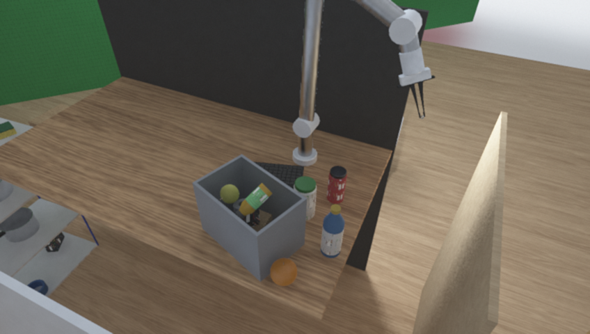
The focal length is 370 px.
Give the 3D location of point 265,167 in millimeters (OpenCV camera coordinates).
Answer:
(-121, 1, 1525)

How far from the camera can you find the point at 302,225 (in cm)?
117.5

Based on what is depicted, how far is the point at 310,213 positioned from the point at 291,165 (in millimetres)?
287

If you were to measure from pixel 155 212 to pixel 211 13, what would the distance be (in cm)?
89.1

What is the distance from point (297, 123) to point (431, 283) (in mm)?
1082

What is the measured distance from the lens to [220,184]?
1242 millimetres

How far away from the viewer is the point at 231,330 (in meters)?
1.967

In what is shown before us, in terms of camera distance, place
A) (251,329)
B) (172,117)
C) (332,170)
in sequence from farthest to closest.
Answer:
(251,329) → (172,117) → (332,170)

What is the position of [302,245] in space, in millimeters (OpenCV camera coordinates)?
(24, 262, 1245)

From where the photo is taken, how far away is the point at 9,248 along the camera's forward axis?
1.969 m

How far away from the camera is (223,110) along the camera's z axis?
187.8 cm

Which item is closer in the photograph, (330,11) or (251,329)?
(330,11)

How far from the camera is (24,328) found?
43.72 inches

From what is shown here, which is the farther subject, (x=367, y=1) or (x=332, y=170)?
(x=332, y=170)

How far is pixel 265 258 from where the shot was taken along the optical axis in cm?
109.5

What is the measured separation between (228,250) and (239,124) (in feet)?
2.456

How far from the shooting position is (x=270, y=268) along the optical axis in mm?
1149

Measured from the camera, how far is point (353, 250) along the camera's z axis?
2.184 metres

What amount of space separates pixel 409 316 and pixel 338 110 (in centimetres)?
122.5

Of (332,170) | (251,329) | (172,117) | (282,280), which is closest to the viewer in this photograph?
(282,280)

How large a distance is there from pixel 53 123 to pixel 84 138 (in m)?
0.227

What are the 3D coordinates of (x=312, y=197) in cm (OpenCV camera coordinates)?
(5.8, 10.3, 126.0)
